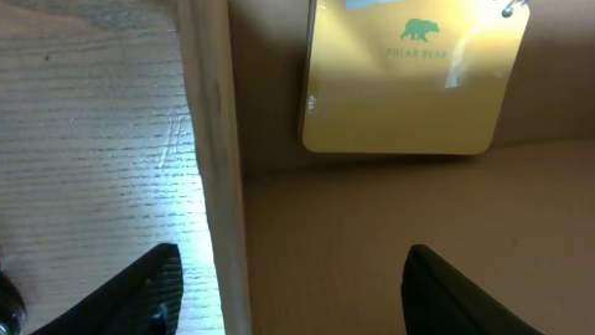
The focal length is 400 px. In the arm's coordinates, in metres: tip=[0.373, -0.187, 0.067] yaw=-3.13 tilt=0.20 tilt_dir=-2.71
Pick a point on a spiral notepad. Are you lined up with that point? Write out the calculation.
Spiral notepad: at (419, 19)
Spot straight below the gripper: (254, 139)
Gap right in the image ≈ 0.061 m
Gap up in the image ≈ 0.048 m
Image right, in the arm's axes = (cos(yaw), sin(yaw)) = (cos(-3.13), sin(-3.13)) = (-1.000, -0.012)
Image up, in the arm's axes = (-sin(yaw), cos(yaw)) = (0.012, -1.000)
Move = gap right · image right + gap up · image up = 0.061 · (-1.000, -0.012) + 0.048 · (0.012, -1.000) = (-0.060, -0.049) m
Goal = tip + move = (0.373, -0.187) + (-0.060, -0.049) = (0.313, -0.236) m
Length of the move = √((-0.060)² + (-0.049)²) = 0.077 m
Lined up (within 0.02 m)? 0.077 ≥ 0.02, so no
